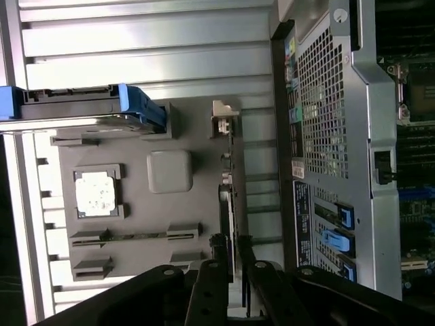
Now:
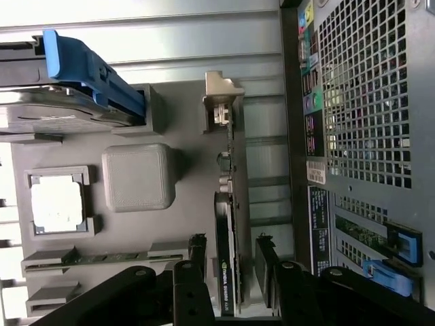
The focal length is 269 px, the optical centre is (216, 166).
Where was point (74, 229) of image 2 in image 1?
[108, 214]
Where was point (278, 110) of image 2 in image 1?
[270, 119]
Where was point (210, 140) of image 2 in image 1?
[215, 143]
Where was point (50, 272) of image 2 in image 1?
[91, 247]
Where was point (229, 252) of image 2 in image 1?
[229, 227]
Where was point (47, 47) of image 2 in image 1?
[121, 93]
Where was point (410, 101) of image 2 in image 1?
[345, 122]
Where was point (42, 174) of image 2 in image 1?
[83, 171]
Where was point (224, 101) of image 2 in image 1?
[226, 117]
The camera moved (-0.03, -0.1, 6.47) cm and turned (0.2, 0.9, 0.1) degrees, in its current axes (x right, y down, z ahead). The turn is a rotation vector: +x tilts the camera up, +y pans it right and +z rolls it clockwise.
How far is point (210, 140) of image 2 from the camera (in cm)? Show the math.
Match in image 1: (215, 143)
Lens distortion: small
With the camera's turn undone = (215, 143) rotated by (-0.2, -0.9, -0.1) degrees = (211, 144)
Parallax in y = 144 - 140 = 4 px, too small to triangulate
Depth: about 25.4 cm
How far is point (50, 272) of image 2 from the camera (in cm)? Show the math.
Match in image 1: (91, 247)
Lens distortion: small
With the camera's turn undone = (91, 247) rotated by (-0.2, -0.9, -0.1) degrees = (86, 249)
Parallax in x = 86 - 50 = 36 px
Pixels from centre = 86 - 216 = -130 px
Depth = (focal length * move right - pixels from centre * move ahead) / parallax = (269 * (-0.03) - (-130) * 6.47) / 36 = (-8.07 - (-841.1)) / 36 = 833.03 / 36 = 23.1 cm
